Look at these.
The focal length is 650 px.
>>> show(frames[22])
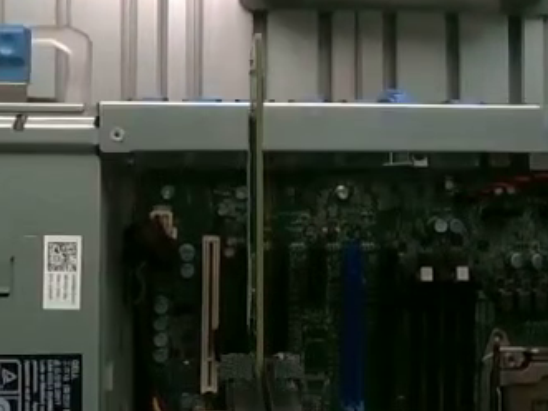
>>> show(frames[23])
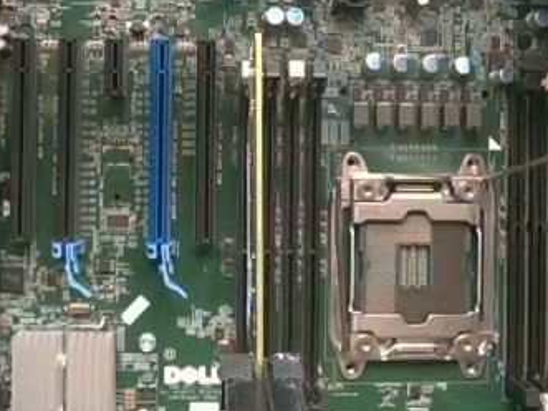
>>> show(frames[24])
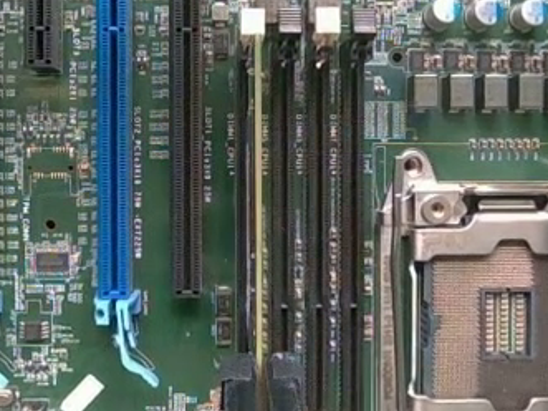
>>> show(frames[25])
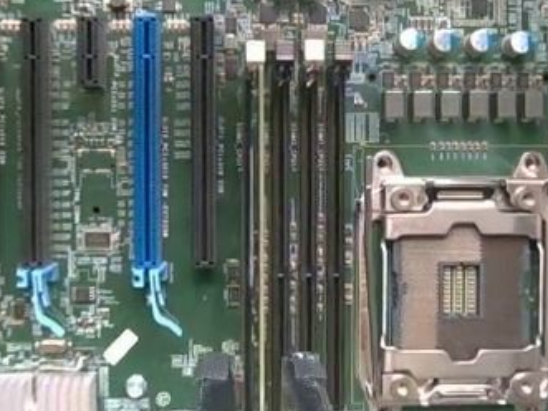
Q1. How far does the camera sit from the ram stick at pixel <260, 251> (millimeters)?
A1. 240 millimetres

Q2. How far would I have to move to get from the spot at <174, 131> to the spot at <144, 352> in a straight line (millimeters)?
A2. 83 millimetres

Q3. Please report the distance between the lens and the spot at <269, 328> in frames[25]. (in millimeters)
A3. 245 millimetres

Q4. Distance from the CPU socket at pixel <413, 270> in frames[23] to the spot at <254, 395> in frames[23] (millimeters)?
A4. 183 millimetres

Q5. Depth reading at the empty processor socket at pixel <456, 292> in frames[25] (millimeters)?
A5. 252 millimetres

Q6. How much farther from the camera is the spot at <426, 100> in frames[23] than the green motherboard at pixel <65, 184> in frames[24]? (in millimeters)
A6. 118 millimetres

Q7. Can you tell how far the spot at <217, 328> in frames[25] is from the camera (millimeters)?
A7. 246 millimetres

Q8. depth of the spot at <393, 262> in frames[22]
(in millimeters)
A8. 386 millimetres

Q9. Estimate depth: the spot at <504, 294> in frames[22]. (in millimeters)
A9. 391 millimetres

